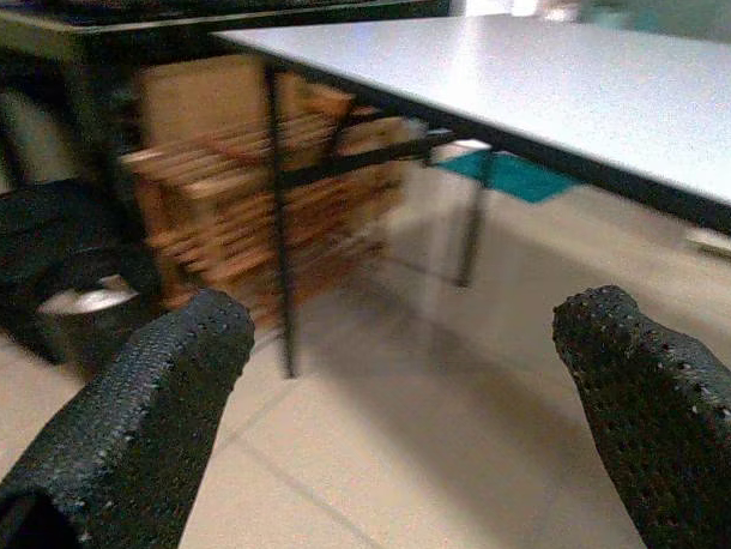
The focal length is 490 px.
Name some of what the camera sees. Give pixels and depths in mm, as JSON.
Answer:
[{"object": "wooden crate", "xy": [246, 186], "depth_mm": 878}]

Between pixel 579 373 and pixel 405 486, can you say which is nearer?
pixel 579 373

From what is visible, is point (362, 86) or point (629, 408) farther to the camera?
point (362, 86)

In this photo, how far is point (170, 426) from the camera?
6.8 cm

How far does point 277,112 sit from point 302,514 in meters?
0.665

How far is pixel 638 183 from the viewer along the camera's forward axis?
0.334m

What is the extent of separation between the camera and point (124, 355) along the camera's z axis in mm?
68

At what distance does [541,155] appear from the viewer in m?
0.388

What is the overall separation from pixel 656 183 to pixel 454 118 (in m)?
0.186

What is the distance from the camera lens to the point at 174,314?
0.080 metres

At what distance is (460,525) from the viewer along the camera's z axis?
81.3 centimetres

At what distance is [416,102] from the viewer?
47.9cm

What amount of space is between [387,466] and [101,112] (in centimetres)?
83.4

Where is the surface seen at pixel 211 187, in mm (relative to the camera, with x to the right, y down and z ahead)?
(-264, -149, 835)

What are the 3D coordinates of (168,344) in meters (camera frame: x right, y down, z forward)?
(-0.029, 0.010, 0.072)

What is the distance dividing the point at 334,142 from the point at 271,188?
0.132 metres

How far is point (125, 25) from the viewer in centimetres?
85.7

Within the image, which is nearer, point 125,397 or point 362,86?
point 125,397
